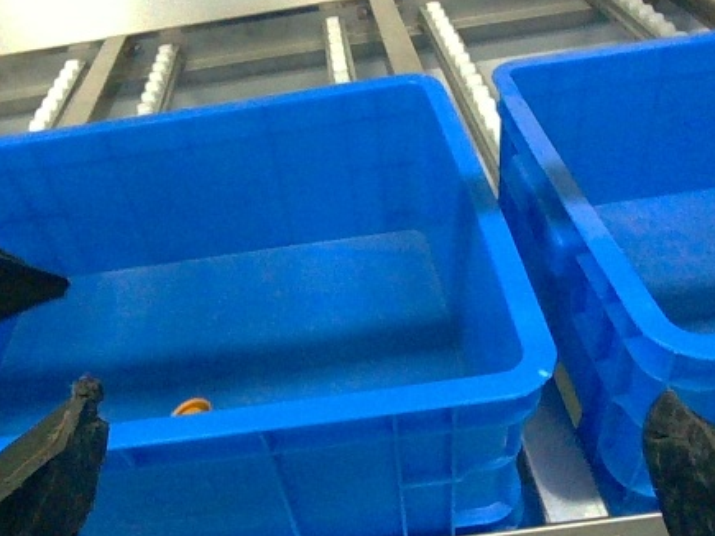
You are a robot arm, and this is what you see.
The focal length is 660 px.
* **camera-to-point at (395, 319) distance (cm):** 56
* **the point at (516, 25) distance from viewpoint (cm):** 112
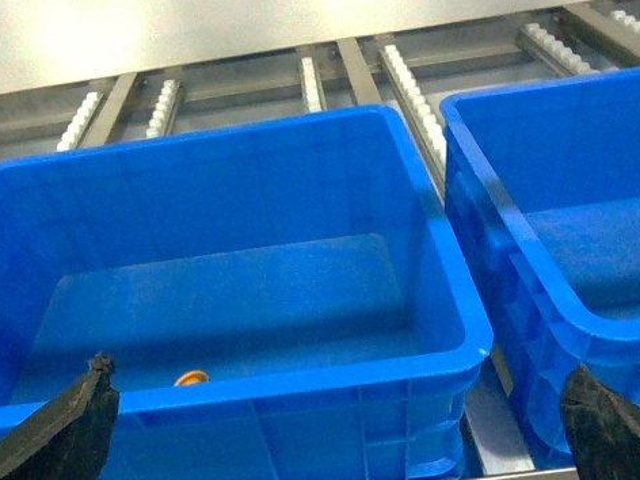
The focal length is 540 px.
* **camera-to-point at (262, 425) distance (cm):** 33
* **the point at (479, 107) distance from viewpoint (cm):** 55
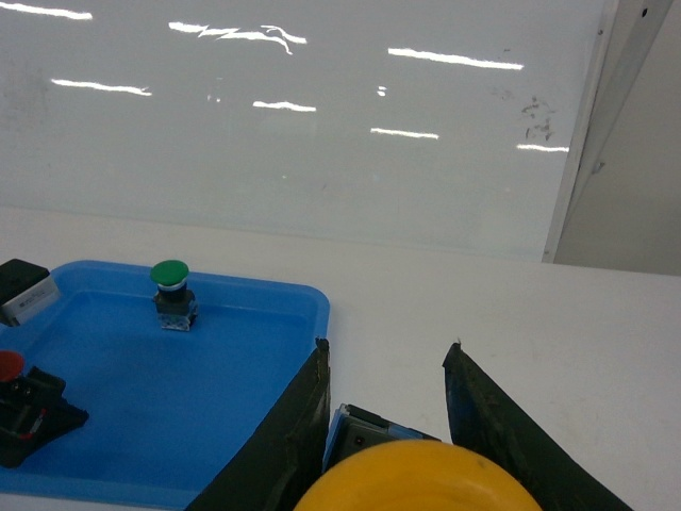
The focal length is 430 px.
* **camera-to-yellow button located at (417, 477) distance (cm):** 6
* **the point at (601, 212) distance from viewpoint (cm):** 69
